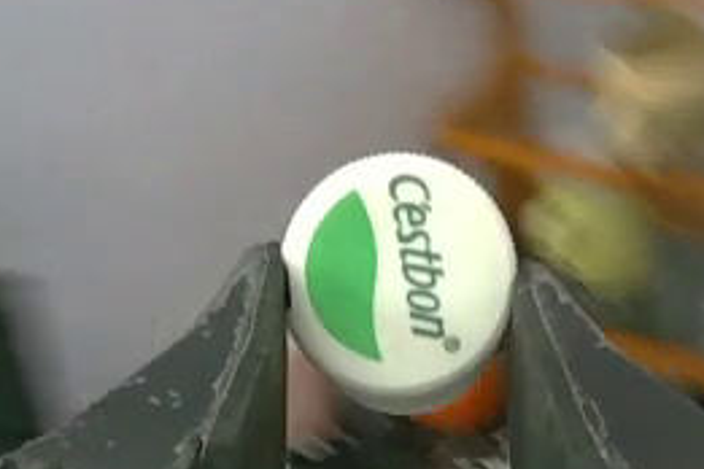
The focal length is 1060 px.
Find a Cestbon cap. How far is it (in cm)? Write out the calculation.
Pixel: (400, 257)
Opposite edges: (313, 190), (487, 364)
Apparent span = √((487 - 313)² + (364 - 190)²) = 246 px
True span ≈ 3.2 cm
Depth = focal length · true span / apparent span = 1060 · 3.2 / 246 = 13.8 cm
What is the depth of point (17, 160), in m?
0.805
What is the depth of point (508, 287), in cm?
13.6
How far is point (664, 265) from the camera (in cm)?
95.3
